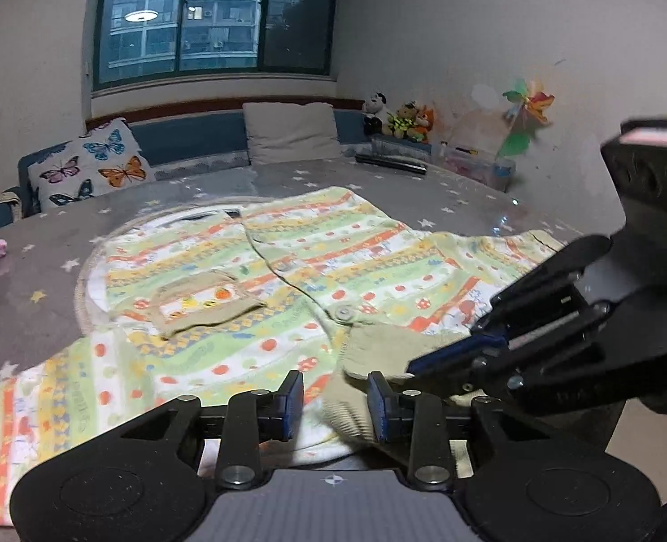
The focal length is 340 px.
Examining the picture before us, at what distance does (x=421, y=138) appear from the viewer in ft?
6.592

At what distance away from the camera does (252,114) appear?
1.743 metres

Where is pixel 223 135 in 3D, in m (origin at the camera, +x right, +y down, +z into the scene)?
(-0.634, -0.793, 1.745)

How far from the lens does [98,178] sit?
121.8 centimetres

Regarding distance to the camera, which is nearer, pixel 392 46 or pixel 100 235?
pixel 100 235

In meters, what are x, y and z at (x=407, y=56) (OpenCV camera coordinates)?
(0.509, -1.528, 1.966)

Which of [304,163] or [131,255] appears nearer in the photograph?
[131,255]

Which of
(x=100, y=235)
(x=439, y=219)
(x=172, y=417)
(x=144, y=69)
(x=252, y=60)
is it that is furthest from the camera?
(x=252, y=60)

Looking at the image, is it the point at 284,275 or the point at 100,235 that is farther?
the point at 100,235

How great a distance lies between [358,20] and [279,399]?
3033mm

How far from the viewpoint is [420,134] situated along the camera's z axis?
6.585ft

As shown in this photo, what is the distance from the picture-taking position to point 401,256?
0.316 m

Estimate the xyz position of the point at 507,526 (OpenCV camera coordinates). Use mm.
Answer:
(30, 42, 38)

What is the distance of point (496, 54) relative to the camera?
1417mm

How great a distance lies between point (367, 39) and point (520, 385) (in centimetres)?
286.9

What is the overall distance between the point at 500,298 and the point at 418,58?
231.9 cm

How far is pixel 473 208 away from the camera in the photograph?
1.682 feet

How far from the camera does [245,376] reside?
7.00 inches

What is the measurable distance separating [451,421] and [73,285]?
331 mm

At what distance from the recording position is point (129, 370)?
0.164 metres

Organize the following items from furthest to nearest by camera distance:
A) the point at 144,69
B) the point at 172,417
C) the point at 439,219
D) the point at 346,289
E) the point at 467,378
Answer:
the point at 144,69, the point at 439,219, the point at 346,289, the point at 467,378, the point at 172,417

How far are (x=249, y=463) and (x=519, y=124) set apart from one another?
1.779m

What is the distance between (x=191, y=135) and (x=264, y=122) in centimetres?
42.7
